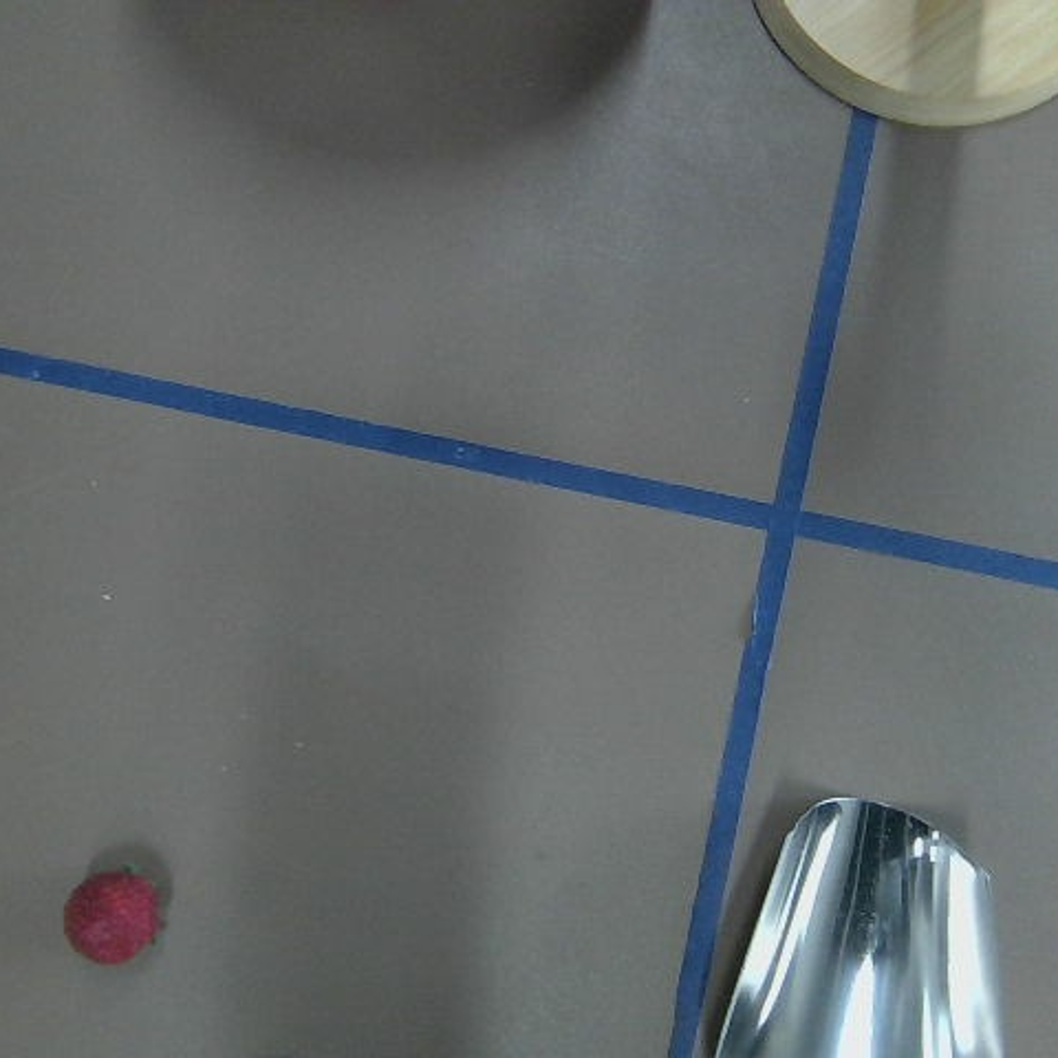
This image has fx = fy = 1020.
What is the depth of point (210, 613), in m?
0.38
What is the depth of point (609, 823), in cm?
37.1
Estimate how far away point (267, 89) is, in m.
0.39
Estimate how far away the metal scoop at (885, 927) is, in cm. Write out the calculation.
True size: about 8.3 cm
Edge pixels: (757, 927), (992, 927)
Apparent size = 992 - 757 = 235 px
Distance from the camera = focal length * true size / apparent size = 1020 * 8.3 / 235 = 36.0 cm
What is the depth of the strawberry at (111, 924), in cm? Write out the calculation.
True size: about 3.0 cm
Edge pixels: (107, 873), (115, 961)
Apparent size = sqrt((115 - 107)^2 + (961 - 873)^2) = 88 px
Distance from the camera = focal length * true size / apparent size = 1020 * 3.0 / 88 = 34.8 cm
